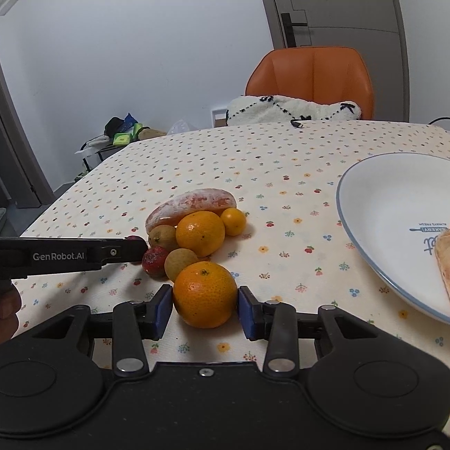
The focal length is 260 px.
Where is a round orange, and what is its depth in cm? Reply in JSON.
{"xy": [204, 293], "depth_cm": 12.3}
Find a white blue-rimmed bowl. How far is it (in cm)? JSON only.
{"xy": [372, 193], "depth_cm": 19.6}
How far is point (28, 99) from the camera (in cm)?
192.6
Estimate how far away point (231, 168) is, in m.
0.339
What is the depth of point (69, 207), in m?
0.375
